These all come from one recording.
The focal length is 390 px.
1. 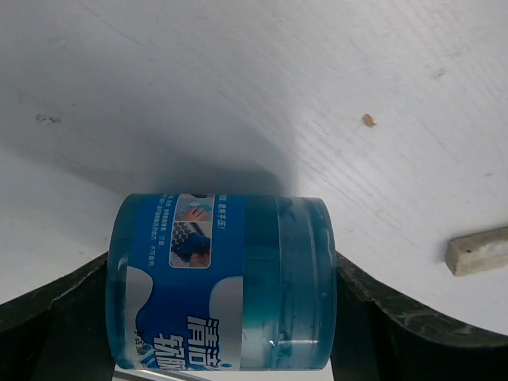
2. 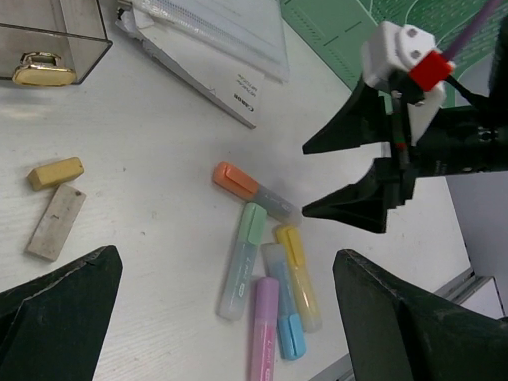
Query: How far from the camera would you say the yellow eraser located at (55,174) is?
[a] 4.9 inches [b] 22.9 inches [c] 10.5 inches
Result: [c]
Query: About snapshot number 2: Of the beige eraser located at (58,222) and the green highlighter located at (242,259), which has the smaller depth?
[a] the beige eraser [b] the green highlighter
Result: [a]
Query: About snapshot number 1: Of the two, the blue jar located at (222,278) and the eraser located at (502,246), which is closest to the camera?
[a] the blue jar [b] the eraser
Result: [a]
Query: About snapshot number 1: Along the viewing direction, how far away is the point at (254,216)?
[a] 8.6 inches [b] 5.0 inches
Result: [b]
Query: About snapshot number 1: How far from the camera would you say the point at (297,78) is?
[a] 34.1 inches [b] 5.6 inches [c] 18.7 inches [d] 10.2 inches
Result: [b]
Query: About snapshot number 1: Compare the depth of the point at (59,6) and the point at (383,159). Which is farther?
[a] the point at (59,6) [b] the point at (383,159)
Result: [b]
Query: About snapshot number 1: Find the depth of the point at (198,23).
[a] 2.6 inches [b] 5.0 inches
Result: [b]
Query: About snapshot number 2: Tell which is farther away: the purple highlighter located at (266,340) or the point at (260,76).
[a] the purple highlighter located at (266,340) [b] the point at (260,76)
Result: [b]
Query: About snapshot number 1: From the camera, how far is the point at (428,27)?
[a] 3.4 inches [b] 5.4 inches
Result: [b]
